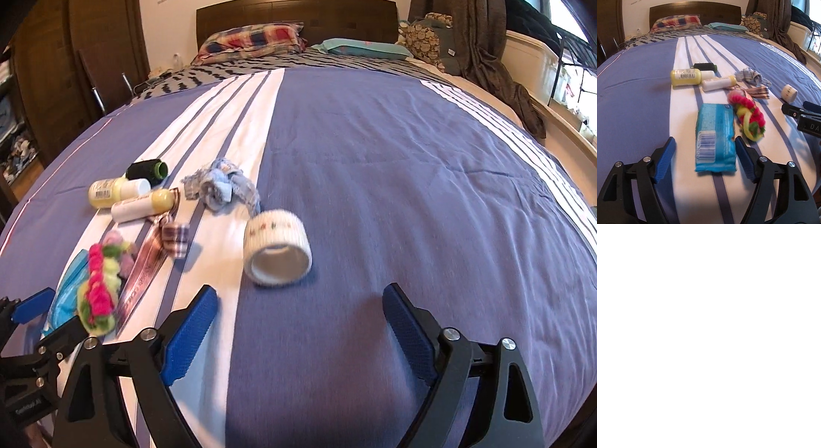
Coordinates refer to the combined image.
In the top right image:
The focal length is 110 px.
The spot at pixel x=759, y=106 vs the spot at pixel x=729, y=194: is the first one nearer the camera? No
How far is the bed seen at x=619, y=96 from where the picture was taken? That's 6.7 inches.
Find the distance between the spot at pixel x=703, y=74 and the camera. It's roughly 7.5 inches from the lens.
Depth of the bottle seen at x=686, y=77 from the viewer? Maybe 7.0 inches.
